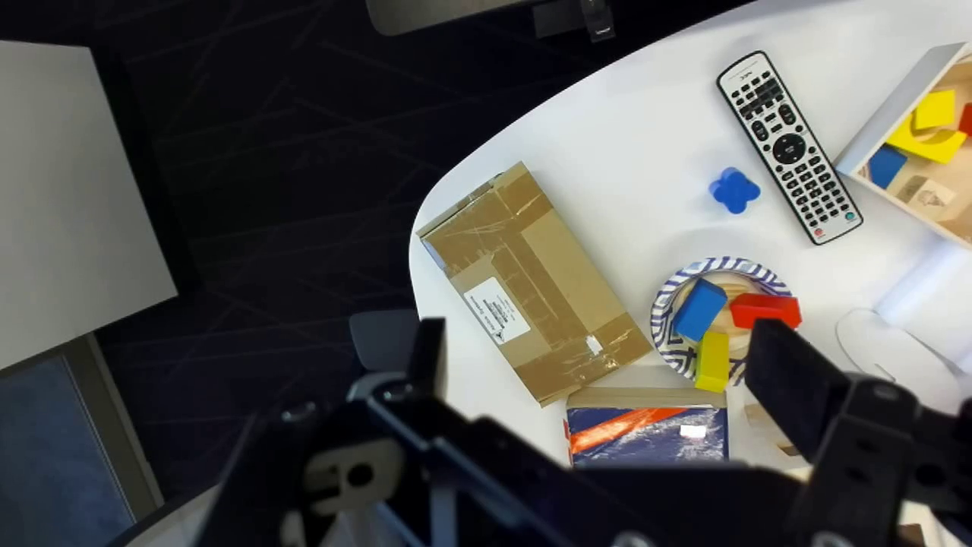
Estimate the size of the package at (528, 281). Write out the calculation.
Actual span ~ 25.7 cm
Edges: (468, 195), (597, 379)
Apparent span = sqrt((597 - 468)**2 + (379 - 195)**2) = 225 px
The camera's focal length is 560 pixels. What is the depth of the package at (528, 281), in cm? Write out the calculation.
Distance = focal length * actual span / apparent span = 560 * 25.7 / 225 = 64.0 cm
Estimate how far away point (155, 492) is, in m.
2.255
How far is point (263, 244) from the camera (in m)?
1.728
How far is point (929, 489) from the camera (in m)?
0.115
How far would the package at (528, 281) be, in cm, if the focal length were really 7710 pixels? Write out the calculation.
Distance = focal length * actual span / apparent span = 7710 * 25.7 / 225 = 880.7 cm
